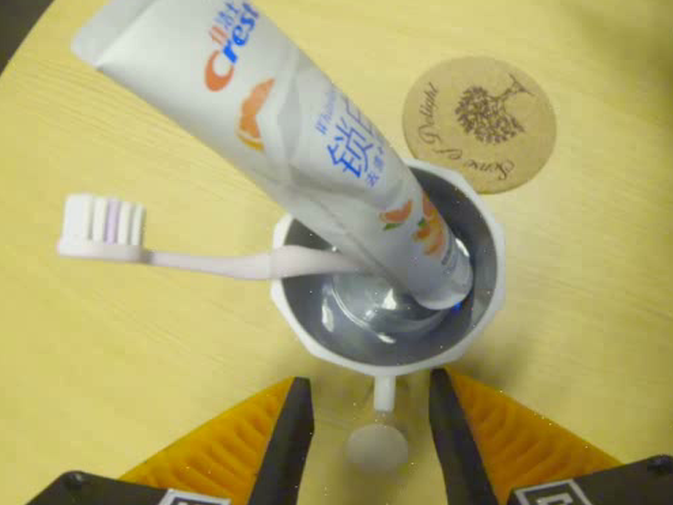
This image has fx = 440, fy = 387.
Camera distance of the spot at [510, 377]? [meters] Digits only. 0.236
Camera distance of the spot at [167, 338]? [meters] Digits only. 0.265
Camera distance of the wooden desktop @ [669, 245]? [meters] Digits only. 0.221
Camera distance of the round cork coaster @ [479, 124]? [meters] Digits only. 0.238
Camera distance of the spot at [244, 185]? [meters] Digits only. 0.261
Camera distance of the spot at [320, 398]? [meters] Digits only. 0.252
